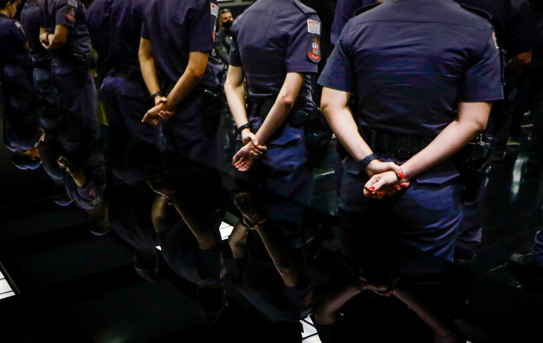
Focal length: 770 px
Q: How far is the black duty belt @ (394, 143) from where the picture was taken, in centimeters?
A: Estimated at 249.8 cm.
